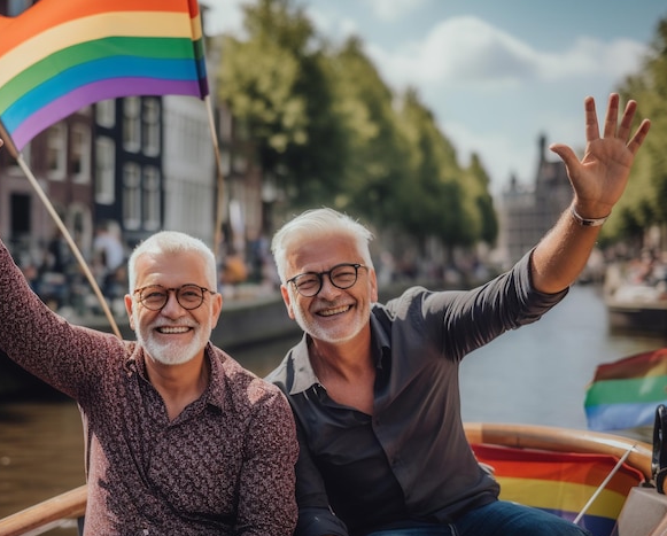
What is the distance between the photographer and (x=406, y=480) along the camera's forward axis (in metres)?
2.62

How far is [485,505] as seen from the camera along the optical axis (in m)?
2.72

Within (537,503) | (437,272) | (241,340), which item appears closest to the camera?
(537,503)

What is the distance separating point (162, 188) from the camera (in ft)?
101

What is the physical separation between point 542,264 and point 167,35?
179 cm

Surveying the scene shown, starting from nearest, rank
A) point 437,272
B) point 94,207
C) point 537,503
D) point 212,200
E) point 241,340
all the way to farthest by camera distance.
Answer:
1. point 537,503
2. point 241,340
3. point 94,207
4. point 212,200
5. point 437,272

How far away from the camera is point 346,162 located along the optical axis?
96.6 feet

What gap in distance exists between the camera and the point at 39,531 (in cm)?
267

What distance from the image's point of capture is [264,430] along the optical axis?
2.43 m

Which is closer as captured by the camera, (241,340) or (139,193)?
(241,340)

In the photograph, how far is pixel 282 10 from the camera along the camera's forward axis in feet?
95.8

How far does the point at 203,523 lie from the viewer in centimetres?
241

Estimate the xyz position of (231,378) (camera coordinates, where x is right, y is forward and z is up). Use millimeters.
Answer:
(-260, 2523, -281)

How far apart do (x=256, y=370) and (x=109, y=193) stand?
14021 mm

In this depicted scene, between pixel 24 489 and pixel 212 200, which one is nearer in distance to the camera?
pixel 24 489

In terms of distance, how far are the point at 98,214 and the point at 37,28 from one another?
23.1 metres

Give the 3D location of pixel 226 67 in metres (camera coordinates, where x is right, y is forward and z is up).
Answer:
(-3.15, 29.22, 5.92)

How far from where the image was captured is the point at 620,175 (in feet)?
7.99

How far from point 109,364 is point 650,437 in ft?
20.3

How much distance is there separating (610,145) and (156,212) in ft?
93.9

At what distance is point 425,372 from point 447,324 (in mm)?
143

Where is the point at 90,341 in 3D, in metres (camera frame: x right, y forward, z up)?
(-0.60, 2.46, -0.18)

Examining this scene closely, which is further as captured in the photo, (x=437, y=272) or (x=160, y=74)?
(x=437, y=272)
